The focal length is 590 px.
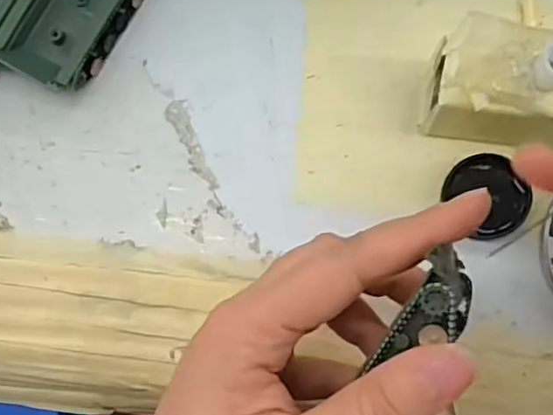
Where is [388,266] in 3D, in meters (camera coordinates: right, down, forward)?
(0.032, 0.018, 0.173)

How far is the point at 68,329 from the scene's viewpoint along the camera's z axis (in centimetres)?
24.9

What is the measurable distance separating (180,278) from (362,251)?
11.3 centimetres

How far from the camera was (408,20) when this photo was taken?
28.7 centimetres

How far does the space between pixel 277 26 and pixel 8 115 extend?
13.4 centimetres

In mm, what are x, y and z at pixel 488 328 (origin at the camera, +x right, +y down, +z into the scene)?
(90, 53, 252)

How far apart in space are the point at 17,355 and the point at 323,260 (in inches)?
6.30

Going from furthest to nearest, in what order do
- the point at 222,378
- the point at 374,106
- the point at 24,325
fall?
the point at 374,106 → the point at 24,325 → the point at 222,378

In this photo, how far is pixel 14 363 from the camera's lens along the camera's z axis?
251mm

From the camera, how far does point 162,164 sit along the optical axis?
0.906 ft

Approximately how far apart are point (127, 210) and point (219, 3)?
0.106m

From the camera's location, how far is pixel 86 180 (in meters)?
0.276

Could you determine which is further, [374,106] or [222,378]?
[374,106]

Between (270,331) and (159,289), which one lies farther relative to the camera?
(159,289)

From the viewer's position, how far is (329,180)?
27.0cm

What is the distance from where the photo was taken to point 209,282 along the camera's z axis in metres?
0.260

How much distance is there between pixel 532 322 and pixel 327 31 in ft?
0.517

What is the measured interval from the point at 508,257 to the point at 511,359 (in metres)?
0.043

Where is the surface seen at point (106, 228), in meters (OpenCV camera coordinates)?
(-0.079, 0.011, 0.269)

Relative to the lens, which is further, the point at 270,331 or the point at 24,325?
the point at 24,325

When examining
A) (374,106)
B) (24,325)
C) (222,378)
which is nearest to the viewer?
(222,378)

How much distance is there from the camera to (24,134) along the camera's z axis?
0.284 metres

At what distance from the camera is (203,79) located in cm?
28.5
